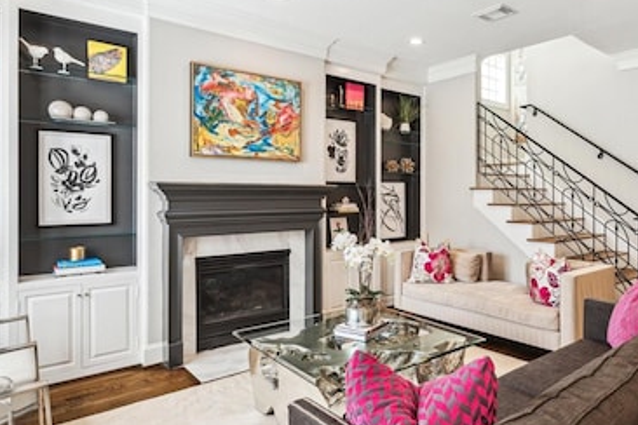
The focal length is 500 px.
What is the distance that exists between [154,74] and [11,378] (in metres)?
2.25

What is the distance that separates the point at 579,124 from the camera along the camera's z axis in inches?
215

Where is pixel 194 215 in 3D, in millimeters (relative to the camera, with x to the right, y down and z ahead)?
(-932, 17, 4059)

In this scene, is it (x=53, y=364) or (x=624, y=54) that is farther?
(x=624, y=54)

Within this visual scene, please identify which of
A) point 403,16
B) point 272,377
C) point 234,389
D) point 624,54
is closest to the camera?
point 272,377

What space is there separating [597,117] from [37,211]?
210 inches

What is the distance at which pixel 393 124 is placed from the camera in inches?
222

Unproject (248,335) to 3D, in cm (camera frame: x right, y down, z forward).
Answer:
(-42, 76, 323)

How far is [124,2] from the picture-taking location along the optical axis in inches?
152

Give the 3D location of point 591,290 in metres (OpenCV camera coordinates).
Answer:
(2.06, 0.59, 3.55)

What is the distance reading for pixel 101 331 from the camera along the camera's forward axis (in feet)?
12.7

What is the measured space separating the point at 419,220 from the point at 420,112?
128cm

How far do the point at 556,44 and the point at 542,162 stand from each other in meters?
1.45

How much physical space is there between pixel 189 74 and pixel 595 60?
4282mm

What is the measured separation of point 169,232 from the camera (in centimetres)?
399

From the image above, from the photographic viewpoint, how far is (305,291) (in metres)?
4.76

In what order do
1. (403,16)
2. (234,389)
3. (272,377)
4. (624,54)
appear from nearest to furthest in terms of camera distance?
(272,377)
(234,389)
(403,16)
(624,54)

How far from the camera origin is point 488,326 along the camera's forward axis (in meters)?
4.11

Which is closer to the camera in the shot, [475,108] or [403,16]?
[403,16]

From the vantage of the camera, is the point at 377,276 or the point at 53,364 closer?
the point at 53,364

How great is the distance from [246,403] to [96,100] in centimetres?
246

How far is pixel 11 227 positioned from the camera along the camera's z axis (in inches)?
139

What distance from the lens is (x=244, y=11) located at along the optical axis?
4.15 m
